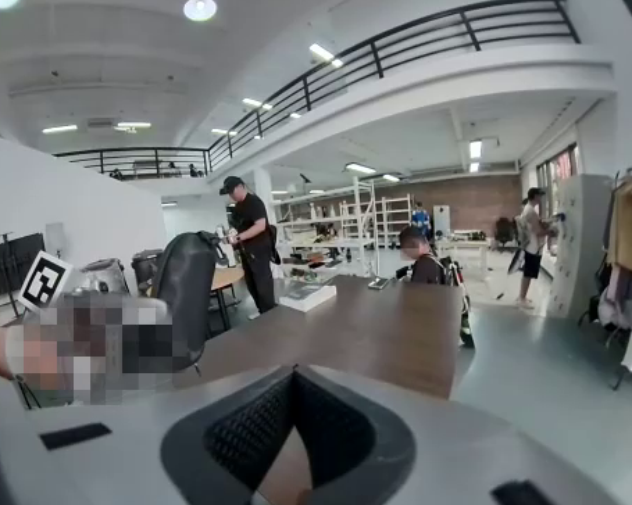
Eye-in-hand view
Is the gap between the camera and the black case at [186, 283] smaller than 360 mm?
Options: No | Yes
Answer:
Yes
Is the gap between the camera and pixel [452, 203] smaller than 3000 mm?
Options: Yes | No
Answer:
No
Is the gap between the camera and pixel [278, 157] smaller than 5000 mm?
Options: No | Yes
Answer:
Yes
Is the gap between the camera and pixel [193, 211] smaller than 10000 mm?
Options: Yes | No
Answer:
Yes
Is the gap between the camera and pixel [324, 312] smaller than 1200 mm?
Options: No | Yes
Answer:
Yes
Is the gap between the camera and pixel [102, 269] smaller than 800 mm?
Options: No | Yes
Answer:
No
